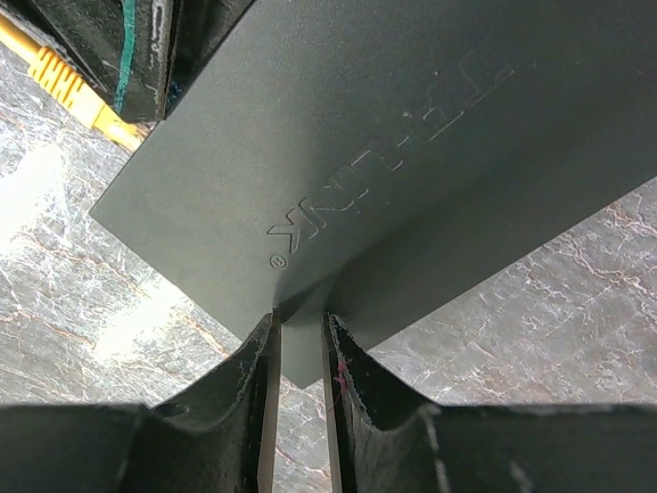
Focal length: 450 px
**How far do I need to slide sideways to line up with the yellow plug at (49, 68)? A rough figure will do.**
My estimate is 3 inches left.

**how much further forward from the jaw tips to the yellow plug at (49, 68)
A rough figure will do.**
That'd be 2 inches.

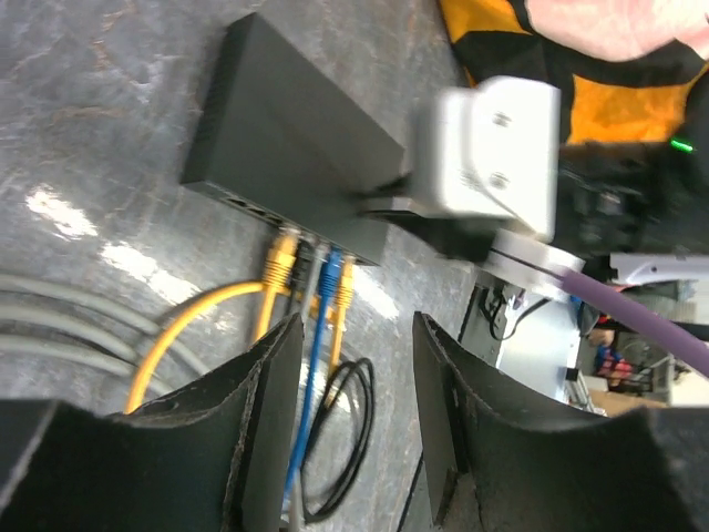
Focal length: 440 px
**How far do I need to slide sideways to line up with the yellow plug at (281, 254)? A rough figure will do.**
My estimate is 2 inches left.

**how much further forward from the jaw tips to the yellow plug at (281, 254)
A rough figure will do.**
That'd be 4 inches.

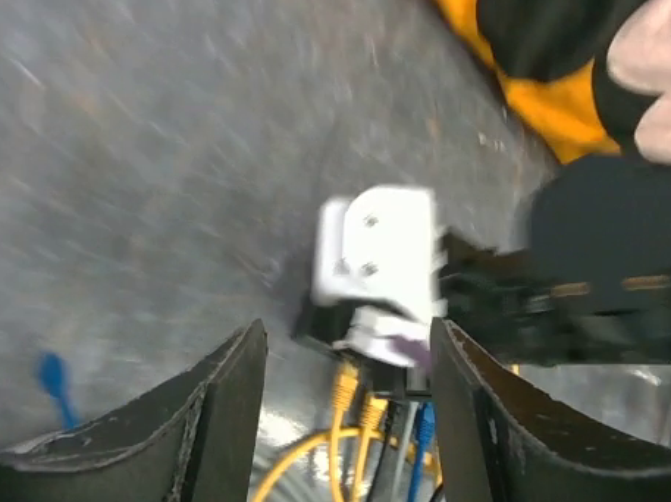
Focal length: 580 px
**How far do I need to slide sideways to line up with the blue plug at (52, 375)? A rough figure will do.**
My estimate is 7 inches left.

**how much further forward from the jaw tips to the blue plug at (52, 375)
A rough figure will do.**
That'd be 3 inches.

